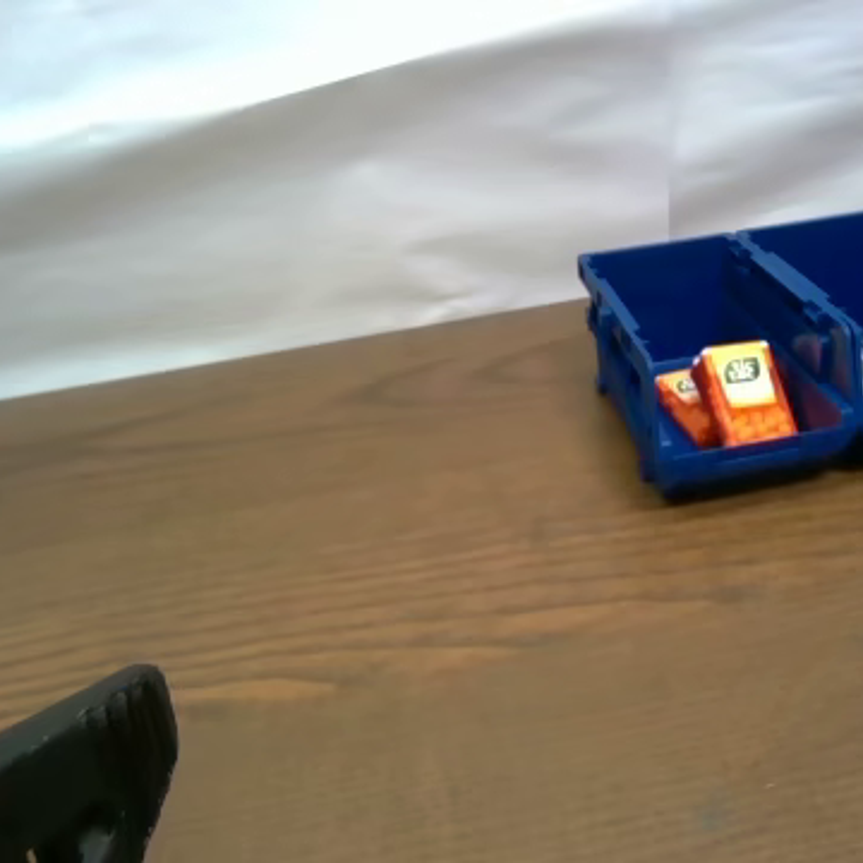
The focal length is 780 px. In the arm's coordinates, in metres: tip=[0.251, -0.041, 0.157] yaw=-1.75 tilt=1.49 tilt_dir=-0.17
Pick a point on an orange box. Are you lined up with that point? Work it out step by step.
Orange box: at (737, 379)
Spot straight below the gripper: below the image
Offset right in the image ~ 0.074 m
Offset up in the image ~ 0.294 m
Image right, in the arm's axes = (cos(yaw), sin(yaw)) = (cos(-1.75), sin(-1.75)) = (-0.178, -0.984)
Image up, in the arm's axes = (-sin(yaw), cos(yaw)) = (0.984, -0.178)
Move = offset right * image right + offset up * image up = 0.074 * (-0.178, -0.984) + 0.294 * (0.984, -0.178) = (0.276, -0.125) m
Goal = tip + move = (0.251, -0.041) + (0.276, -0.125) = (0.527, -0.166) m
Distance to move = sqrt(0.276**2 + (-0.125)**2) = 0.303 m
Lined up (within 0.02 m)? 0.303 >= 0.02, so no
